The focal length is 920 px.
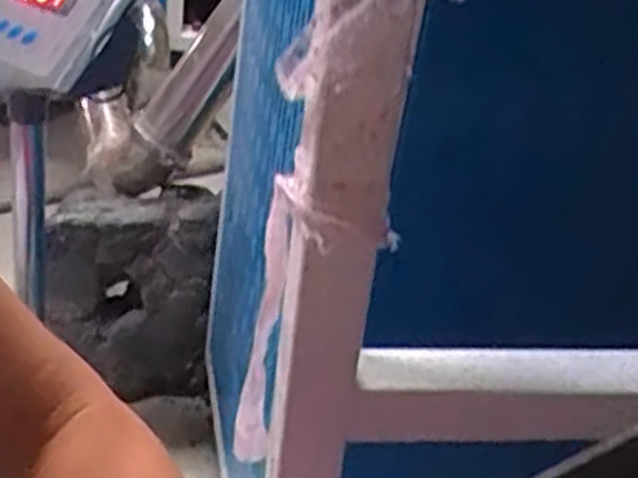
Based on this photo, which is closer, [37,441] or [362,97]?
[37,441]

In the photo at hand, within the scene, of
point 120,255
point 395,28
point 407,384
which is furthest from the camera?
point 120,255

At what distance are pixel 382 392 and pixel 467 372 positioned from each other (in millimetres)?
52

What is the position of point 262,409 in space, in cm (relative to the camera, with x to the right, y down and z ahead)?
(-3.4, 10.2, 55.1)

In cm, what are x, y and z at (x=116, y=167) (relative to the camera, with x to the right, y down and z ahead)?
(-35.0, -12.4, 157.2)

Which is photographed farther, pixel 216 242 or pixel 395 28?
pixel 216 242

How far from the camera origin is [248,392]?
549mm

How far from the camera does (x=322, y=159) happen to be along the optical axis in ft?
1.482

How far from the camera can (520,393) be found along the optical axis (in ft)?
1.770

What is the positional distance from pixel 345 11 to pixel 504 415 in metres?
0.260

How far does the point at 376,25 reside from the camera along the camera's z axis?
0.386 m

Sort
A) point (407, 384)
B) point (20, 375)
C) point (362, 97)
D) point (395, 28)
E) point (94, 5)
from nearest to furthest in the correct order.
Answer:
point (20, 375) → point (395, 28) → point (362, 97) → point (407, 384) → point (94, 5)

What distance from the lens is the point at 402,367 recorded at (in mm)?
547

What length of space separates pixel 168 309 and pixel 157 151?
0.263 meters

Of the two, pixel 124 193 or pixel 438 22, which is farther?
pixel 124 193

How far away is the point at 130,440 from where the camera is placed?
359mm

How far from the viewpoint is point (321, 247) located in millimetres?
455

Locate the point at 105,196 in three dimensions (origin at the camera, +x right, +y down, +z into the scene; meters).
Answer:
(-0.369, -0.073, 1.578)

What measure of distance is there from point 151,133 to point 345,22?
46.58 inches

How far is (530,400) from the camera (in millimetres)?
534

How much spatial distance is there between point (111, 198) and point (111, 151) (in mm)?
81

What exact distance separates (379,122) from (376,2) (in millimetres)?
74

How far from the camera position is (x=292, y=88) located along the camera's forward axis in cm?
44.9
